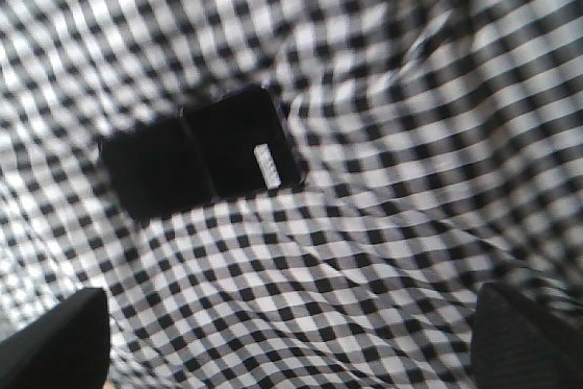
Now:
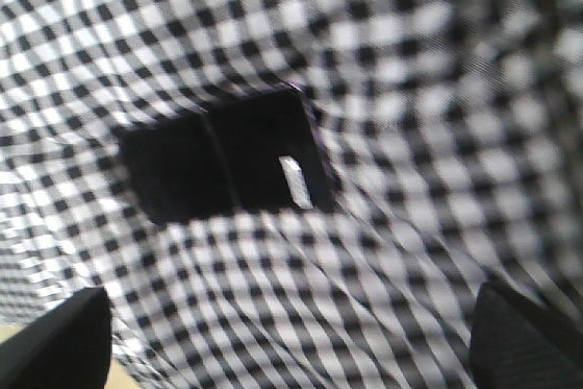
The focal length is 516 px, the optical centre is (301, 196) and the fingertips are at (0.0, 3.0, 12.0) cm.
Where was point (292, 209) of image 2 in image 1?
[264, 191]
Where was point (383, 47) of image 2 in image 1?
[337, 44]
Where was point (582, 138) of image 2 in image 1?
[498, 113]
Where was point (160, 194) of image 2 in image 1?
[140, 192]
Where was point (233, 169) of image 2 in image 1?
[209, 162]
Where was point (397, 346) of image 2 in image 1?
[364, 301]
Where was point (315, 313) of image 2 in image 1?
[292, 281]
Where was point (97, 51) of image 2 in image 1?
[83, 62]
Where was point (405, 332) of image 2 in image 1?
[370, 286]
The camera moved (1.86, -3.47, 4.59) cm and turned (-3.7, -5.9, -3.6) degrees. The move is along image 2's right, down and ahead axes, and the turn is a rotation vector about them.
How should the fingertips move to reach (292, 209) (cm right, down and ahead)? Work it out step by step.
Match in image 1: (264, 191)
Lens distortion: small
Without the rotation = (264, 191) rotated by (3.7, 5.9, 3.6) degrees = (319, 157)
Shift in y = 157 - 209 = -52 px
Pixels from centre = 157 - 196 = -39 px
Depth = (focal length * move down - pixels from centre * move ahead) / shift = (516 * (-3.47) - (-39) * 4.59) / (-52) = (-1790.52 - (-179.01)) / (-52) = -1611.51 / (-52) = 31.0 cm
Right of the camera = (x - centre x) * depth / focal length = (292 - 301) * 31.0 / 516 = -0.5 cm
Down from the camera = (y - centre y) * depth / focal length = (209 - 196) * 31.0 / 516 = 0.8 cm
Offset = (right, down, depth) - fingertips = (-0.5, 0.8, 31.0) - (0.0, 3.0, 12.0) = (-0.5, -2.2, 19.0) cm
Between the fingers? no
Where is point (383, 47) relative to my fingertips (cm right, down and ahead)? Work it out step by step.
Match in image 1: (337, 44)
Lens distortion: small
Without the rotation = (337, 44) rotated by (3.7, 5.9, 3.6) degrees = (403, 9)
Shift in y = 9 - 47 = -38 px
Pixels from centre = 9 - 196 = -187 px
Depth = (focal length * move down - pixels from centre * move ahead) / shift = (516 * (-3.47) - (-187) * 4.59) / (-38) = (-1790.52 - (-858.33)) / (-38) = -932.19 / (-38) = 24.5 cm
Right of the camera = (x - centre x) * depth / focal length = (383 - 301) * 24.5 / 516 = 3.9 cm
Down from the camera = (y - centre y) * depth / focal length = (47 - 196) * 24.5 / 516 = -7.1 cm
Offset = (right, down, depth) - fingertips = (3.9, -7.1, 24.5) - (0.0, 3.0, 12.0) = (3.9, -10.1, 12.5) cm
Between the fingers? no
